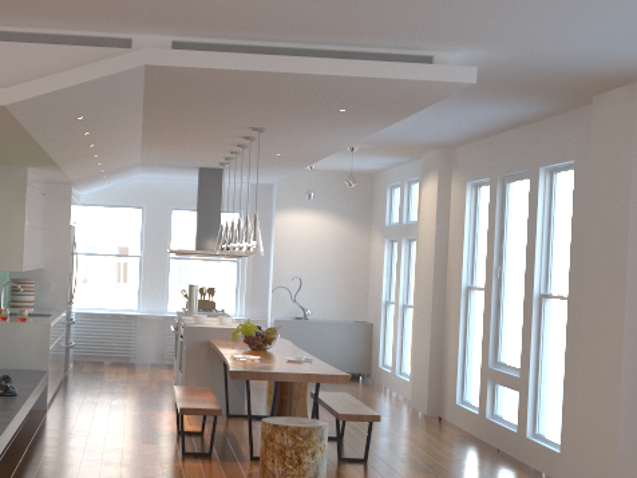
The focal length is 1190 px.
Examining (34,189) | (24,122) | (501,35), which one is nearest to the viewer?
(501,35)

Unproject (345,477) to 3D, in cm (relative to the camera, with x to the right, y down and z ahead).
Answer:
(19, 169, 841)

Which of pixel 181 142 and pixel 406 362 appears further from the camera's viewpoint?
pixel 406 362

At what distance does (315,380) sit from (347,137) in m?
2.15

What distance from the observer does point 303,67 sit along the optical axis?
644 cm

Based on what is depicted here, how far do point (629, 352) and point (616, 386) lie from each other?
0.76 feet

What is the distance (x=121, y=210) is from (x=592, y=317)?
9.43 m

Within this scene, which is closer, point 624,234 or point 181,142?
point 624,234

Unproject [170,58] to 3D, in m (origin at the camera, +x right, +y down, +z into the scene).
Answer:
(-0.79, -0.97, 6.33)

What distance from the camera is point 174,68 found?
643cm

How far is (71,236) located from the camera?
1356 centimetres

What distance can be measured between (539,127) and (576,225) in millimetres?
1180

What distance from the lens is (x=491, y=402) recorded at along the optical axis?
10593mm

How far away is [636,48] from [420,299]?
6448 mm

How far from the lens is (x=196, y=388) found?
9975 mm

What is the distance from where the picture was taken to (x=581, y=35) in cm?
610

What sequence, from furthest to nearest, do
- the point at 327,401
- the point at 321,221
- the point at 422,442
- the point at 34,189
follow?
the point at 321,221
the point at 34,189
the point at 422,442
the point at 327,401

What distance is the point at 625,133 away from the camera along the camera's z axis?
7.63m

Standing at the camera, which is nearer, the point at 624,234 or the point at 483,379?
the point at 624,234

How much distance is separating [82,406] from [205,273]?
5196 millimetres

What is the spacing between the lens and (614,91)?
7831 mm

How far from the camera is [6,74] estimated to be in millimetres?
6320

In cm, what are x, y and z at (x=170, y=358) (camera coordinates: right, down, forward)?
(-202, 163, 1606)
